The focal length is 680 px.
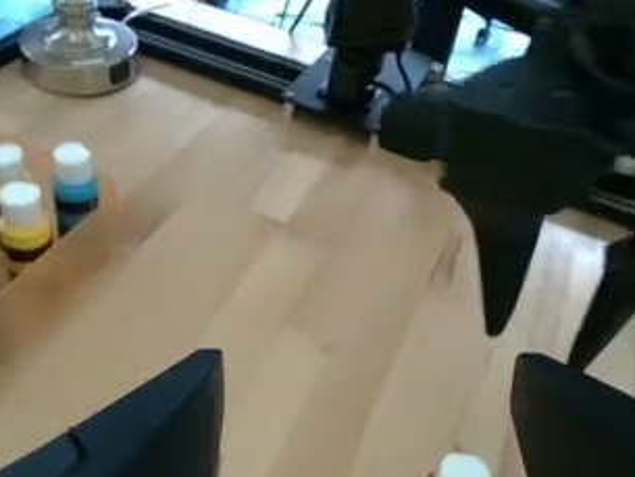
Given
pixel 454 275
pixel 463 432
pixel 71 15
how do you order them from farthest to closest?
pixel 71 15 > pixel 454 275 > pixel 463 432

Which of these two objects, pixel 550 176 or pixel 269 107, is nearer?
pixel 550 176

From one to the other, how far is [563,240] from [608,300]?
16.89 inches

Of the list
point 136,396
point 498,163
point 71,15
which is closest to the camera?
point 136,396

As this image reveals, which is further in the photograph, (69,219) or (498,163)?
(69,219)

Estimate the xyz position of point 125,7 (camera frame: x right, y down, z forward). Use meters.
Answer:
(-0.246, -0.295, 0.866)

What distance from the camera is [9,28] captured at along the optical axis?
77.0 cm

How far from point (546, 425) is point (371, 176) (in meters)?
0.62

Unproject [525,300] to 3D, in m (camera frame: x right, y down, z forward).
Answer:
(0.186, 0.056, 0.605)

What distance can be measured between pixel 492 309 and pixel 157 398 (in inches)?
10.12

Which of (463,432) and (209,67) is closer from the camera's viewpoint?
(463,432)

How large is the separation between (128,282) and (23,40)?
0.36 metres

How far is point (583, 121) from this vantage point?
8.39 inches

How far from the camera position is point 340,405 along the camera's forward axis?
19.18 inches

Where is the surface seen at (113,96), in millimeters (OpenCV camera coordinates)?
(-225, -155, 743)

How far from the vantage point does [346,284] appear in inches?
22.94

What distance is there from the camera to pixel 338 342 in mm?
532

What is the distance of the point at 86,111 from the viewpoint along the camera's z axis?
713 mm

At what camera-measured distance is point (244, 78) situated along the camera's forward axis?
79.3cm

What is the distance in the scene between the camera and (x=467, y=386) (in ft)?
1.70

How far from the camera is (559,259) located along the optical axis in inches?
25.87

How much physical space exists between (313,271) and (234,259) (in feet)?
0.23

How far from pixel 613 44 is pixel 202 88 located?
23.93 inches
